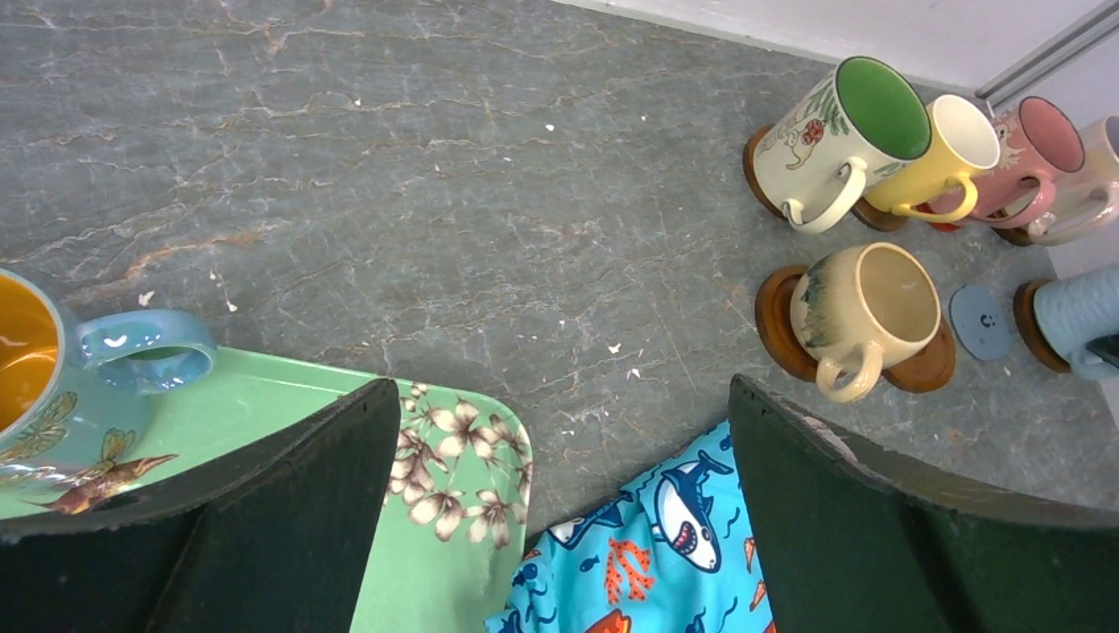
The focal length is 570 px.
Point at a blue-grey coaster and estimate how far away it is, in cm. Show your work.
Location: (977, 313)
Edge pixels: (967, 284), (992, 359)
Span in pixels = sqrt((992 - 967)^2 + (359 - 284)^2) = 79 px
True span: about 8.4 cm
Depth = focal length * true span / span in pixels = 570 * 8.4 / 79 = 60.6 cm
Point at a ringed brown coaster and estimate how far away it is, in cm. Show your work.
Location: (775, 293)
Edge pixels: (778, 271), (790, 373)
Span in pixels = sqrt((790 - 778)^2 + (373 - 271)^2) = 103 px
True span: about 9.2 cm
Depth = focal length * true span / span in pixels = 570 * 9.2 / 103 = 50.9 cm
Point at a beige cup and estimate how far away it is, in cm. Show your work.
Location: (849, 306)
Edge pixels: (809, 353), (920, 265)
Span in pixels = sqrt((920 - 809)^2 + (353 - 265)^2) = 142 px
True span: about 11.2 cm
Depth = focal length * true span / span in pixels = 570 * 11.2 / 142 = 45.0 cm
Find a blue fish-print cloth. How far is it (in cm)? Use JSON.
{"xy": [647, 566], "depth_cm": 37.2}
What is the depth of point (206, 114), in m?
0.399
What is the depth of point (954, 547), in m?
0.061
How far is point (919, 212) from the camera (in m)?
0.553
